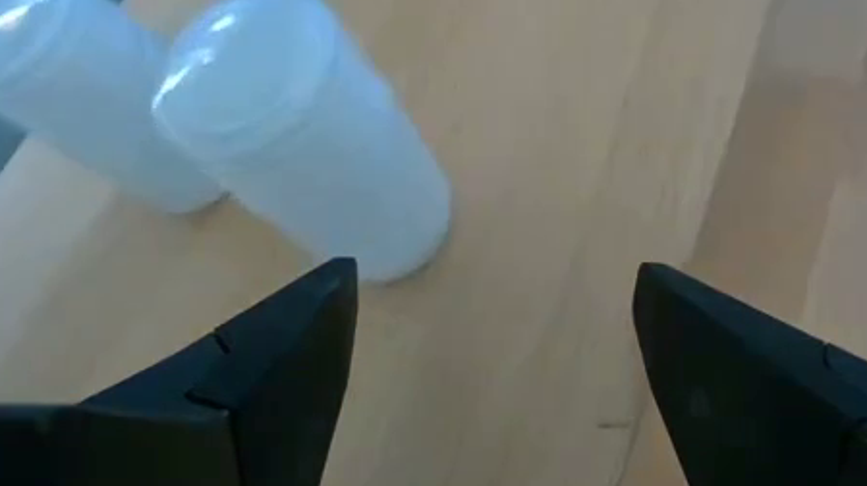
From the hand camera, give the bottle at (x=275, y=103)'s vertical offset from the gripper centerline. Report lengths in mm. A rough figure will do. 35 up
In which direction and by how much should the end effector translate sideways to align with the bottle at (x=275, y=103) in mm? A rough figure will do. 35 left
